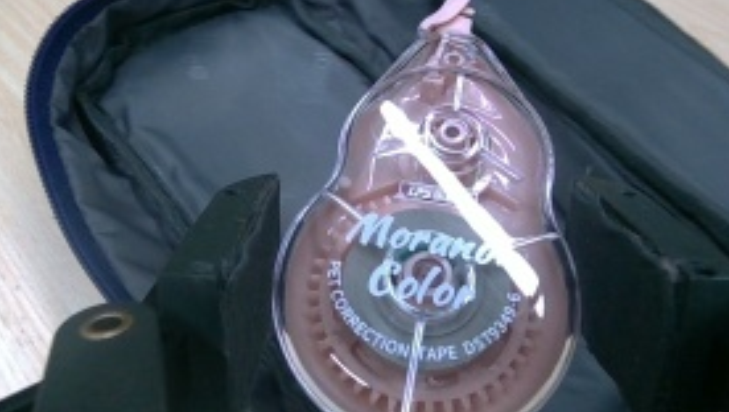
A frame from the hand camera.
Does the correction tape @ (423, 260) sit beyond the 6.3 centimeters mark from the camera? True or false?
True
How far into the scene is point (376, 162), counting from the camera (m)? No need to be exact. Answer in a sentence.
Seen from the camera, point (376, 162) lies at a depth of 0.09 meters.
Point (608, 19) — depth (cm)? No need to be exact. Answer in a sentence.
The camera is separated from point (608, 19) by 21 centimeters.
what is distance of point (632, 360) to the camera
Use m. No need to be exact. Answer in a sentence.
The distance between the lens and point (632, 360) is 0.07 meters.
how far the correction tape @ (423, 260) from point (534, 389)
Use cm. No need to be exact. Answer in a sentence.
The estimated distance from point (534, 389) to the correction tape @ (423, 260) is 2 centimeters.
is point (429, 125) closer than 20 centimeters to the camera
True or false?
True
